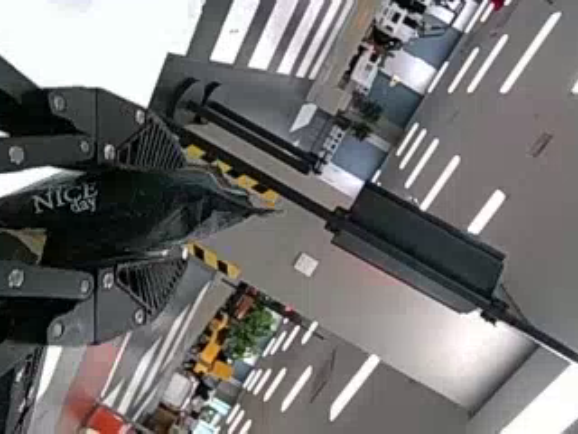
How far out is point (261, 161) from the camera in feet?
8.925

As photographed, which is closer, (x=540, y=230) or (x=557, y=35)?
(x=540, y=230)

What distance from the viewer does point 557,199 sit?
304.1 cm

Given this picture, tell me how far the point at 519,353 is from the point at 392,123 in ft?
35.658

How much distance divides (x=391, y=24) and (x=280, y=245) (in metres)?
7.473

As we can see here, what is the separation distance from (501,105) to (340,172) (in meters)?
7.227

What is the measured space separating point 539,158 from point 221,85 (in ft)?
10.116

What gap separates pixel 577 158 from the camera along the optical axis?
3.078 metres

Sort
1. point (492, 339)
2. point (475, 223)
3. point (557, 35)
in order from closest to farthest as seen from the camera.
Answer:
point (492, 339) → point (475, 223) → point (557, 35)

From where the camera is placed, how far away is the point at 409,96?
12.206 m

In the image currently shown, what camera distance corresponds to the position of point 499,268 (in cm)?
165.1

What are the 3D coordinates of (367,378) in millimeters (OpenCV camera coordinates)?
(918, 1887, 4502)

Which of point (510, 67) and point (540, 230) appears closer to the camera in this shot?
point (540, 230)

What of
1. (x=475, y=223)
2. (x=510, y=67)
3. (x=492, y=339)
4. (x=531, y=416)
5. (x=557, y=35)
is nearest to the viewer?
(x=531, y=416)

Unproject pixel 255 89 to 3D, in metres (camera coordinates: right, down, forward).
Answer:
(-0.306, -1.186, 3.649)

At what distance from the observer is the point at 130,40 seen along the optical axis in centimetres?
44.3

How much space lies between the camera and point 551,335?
230.8 cm

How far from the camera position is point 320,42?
198.38 inches

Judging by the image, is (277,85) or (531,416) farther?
(277,85)

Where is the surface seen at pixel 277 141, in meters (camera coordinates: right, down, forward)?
(-0.074, -0.493, 2.577)

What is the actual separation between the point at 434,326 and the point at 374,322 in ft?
1.244

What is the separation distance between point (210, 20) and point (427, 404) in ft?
10.637

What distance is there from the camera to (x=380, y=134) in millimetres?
12476
